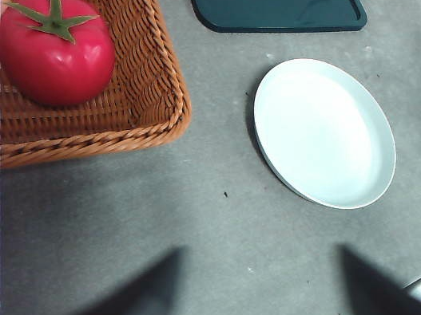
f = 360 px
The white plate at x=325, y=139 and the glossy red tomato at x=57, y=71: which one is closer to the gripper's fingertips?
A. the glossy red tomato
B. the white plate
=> A
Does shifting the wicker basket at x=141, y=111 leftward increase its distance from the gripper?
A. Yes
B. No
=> A
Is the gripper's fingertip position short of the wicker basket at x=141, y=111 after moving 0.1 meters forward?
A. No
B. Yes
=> B
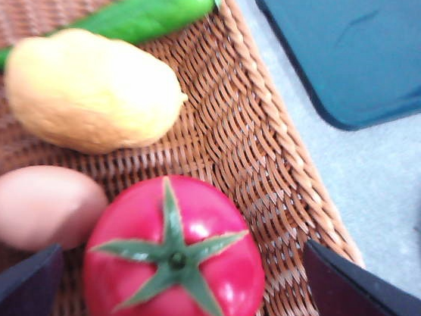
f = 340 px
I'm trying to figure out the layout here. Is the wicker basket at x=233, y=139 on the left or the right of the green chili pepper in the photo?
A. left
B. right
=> B
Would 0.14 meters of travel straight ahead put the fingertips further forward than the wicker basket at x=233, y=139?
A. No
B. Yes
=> B
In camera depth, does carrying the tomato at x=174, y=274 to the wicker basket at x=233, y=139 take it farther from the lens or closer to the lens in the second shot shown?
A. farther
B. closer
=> A
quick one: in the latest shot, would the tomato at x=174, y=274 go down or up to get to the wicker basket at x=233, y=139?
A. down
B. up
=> B
